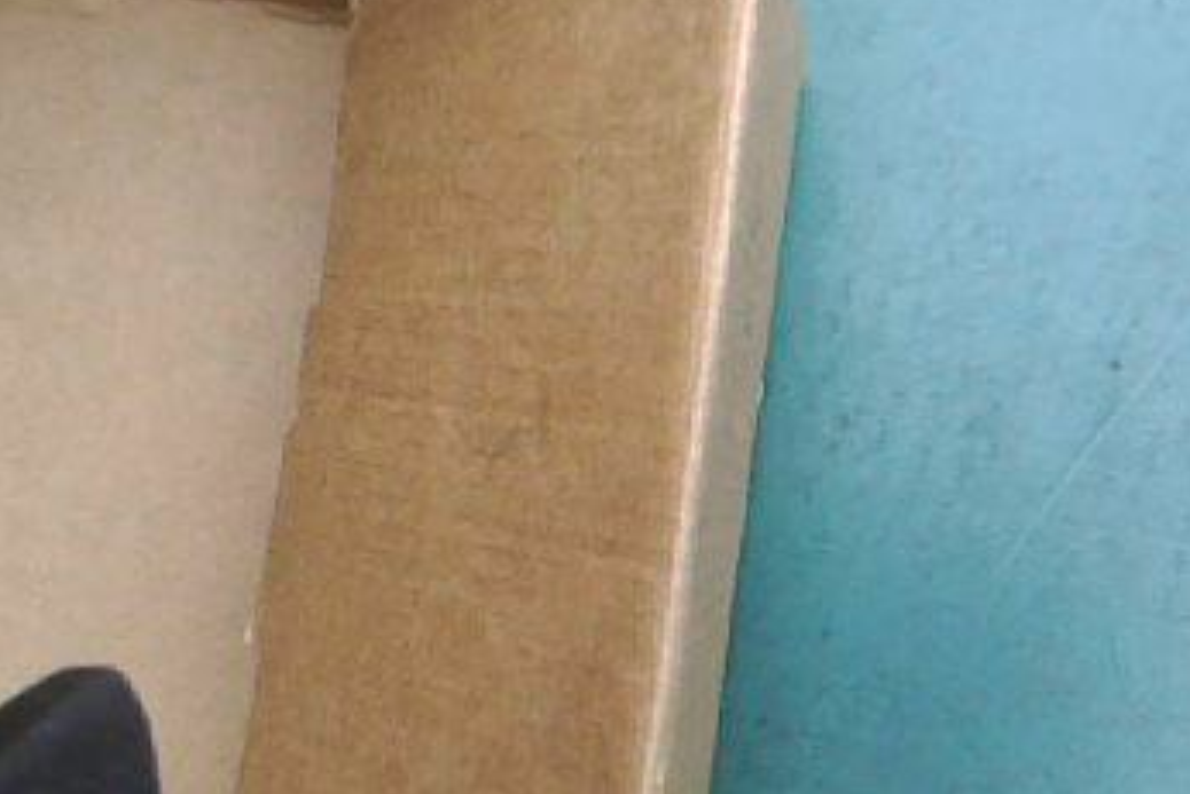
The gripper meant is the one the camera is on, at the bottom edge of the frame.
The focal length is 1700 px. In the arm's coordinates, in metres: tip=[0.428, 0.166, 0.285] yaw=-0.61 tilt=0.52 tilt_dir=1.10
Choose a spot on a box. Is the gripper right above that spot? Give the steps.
Box: pixel (228, 190)
Spot straight below the gripper: (849, 667)
Offset right in the image ≈ -0.123 m
Offset up in the image ≈ 0.090 m
Image right, in the arm's axes = (cos(yaw), sin(yaw)) = (cos(-0.61), sin(-0.61)) = (0.820, -0.573)
Image up, in the arm's axes = (-sin(yaw), cos(yaw)) = (0.573, 0.820)
Move = offset right · image right + offset up · image up = -0.123 · (0.820, -0.573) + 0.090 · (0.573, 0.820) = (-0.049, 0.144) m
Goal = tip + move = (0.428, 0.166) + (-0.049, 0.144) = (0.379, 0.310) m
Distance to move = √((-0.049)² + 0.144²) = 0.152 m
Lined up (within 0.02 m)? 0.152 ≥ 0.02, so no
